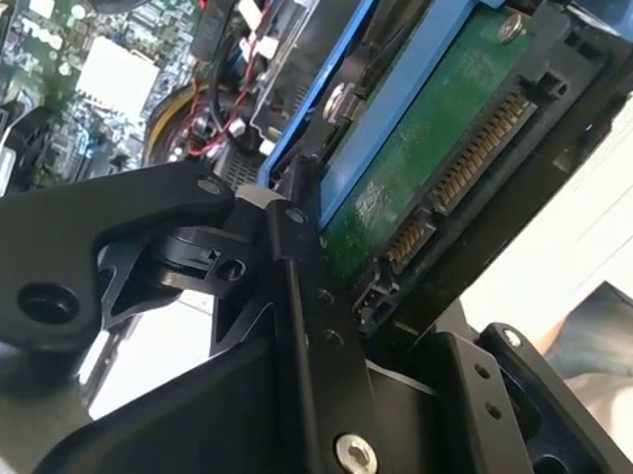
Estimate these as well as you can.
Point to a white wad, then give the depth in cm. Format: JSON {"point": null, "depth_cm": null}
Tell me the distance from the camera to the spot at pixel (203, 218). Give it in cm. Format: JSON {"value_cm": 10.4}
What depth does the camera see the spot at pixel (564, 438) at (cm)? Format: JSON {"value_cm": 9.7}
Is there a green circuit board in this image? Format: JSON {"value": true}
